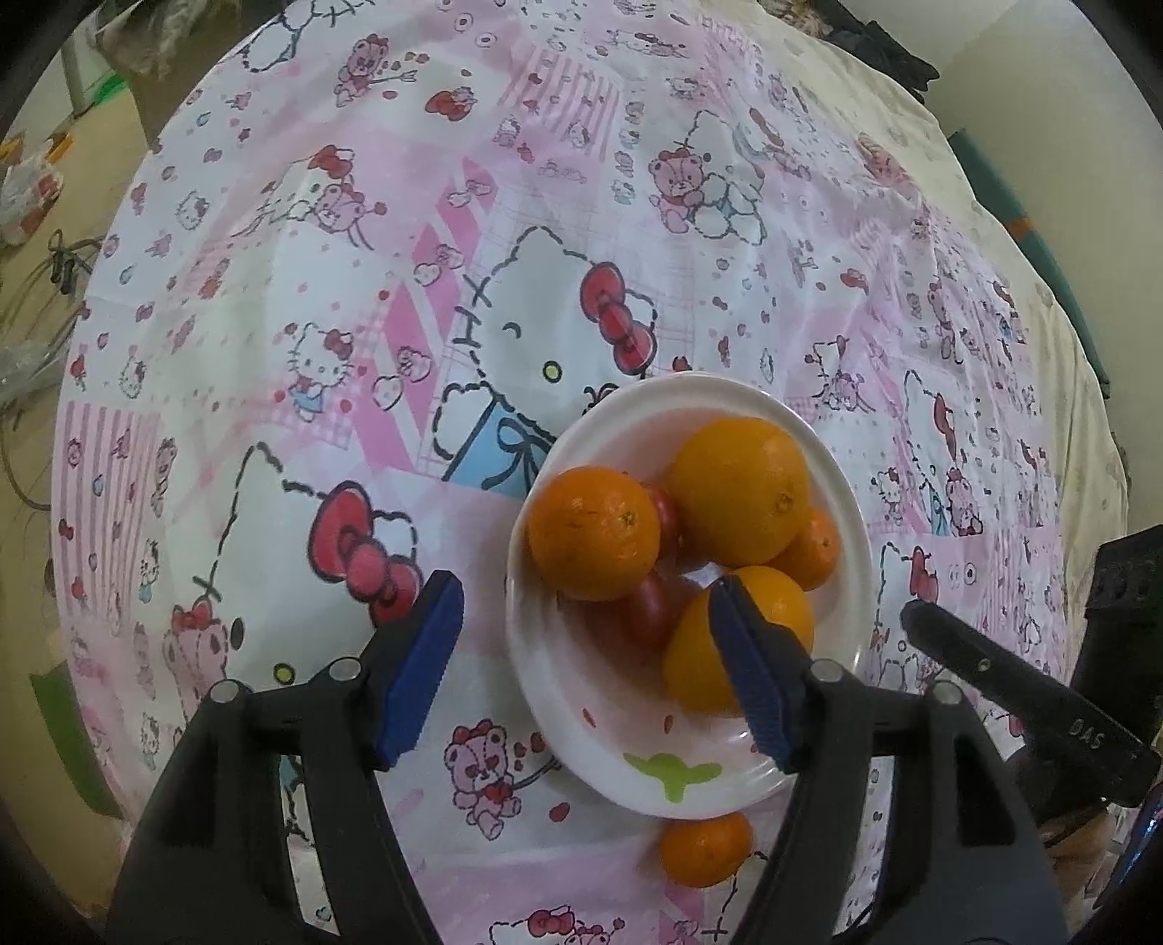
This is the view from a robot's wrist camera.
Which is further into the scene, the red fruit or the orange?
The red fruit
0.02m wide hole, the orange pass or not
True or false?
False
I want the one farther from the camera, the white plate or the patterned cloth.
The white plate
